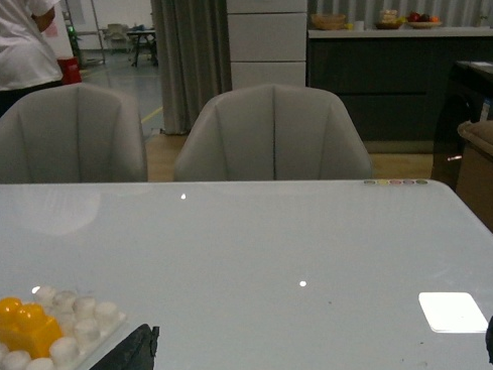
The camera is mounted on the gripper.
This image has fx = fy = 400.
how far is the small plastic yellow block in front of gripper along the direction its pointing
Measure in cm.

approx. 22.8 centimetres

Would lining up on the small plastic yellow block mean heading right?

no

